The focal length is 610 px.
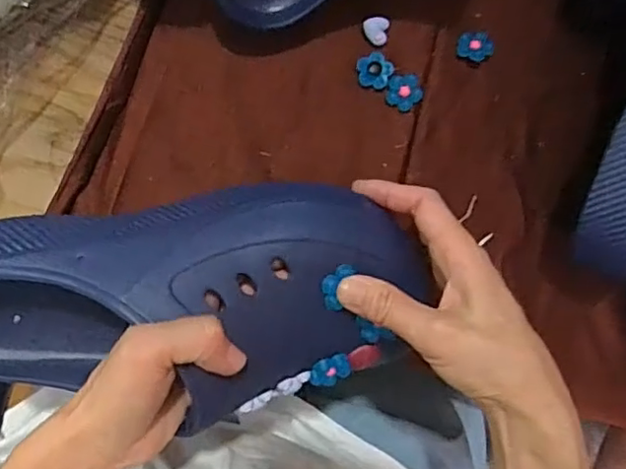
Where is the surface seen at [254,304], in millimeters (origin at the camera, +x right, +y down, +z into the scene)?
(-30, 36, 314)

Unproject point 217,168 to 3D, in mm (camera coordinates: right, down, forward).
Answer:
(-65, -45, 410)

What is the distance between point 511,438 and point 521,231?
0.572 feet

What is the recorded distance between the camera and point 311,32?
1.426ft

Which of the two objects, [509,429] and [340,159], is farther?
[340,159]

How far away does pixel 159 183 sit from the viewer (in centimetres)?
40.5

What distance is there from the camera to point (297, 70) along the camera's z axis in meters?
0.434

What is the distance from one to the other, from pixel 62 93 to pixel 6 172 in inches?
2.59

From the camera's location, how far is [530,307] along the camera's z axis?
44.3 centimetres

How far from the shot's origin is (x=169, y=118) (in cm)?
41.2

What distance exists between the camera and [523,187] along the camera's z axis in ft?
1.473

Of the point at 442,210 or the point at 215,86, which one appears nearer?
the point at 442,210

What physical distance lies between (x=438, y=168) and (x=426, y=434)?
237 millimetres

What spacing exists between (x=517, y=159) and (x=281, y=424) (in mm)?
279

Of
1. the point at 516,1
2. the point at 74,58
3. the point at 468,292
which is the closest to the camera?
the point at 468,292

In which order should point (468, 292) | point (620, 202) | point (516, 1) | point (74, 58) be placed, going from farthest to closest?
point (516, 1)
point (74, 58)
point (620, 202)
point (468, 292)

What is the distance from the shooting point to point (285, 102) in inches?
16.88

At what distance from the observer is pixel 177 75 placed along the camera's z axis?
41.6 centimetres

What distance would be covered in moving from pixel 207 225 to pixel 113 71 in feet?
0.520

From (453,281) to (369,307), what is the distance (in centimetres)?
4.6

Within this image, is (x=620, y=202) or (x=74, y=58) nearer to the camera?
(x=620, y=202)

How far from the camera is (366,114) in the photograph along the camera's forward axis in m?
0.436

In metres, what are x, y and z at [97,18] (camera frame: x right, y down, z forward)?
(-0.149, -0.150, 0.412)
